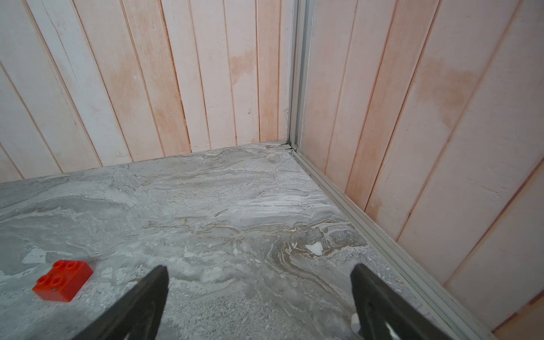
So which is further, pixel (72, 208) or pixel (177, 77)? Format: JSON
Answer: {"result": "pixel (177, 77)"}
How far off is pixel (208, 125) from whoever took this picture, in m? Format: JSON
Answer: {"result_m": 0.464}
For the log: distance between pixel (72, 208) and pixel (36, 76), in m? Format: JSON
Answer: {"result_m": 0.238}
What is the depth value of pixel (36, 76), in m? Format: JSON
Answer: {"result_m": 0.345}
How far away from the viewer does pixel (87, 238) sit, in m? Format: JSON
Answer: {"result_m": 0.272}
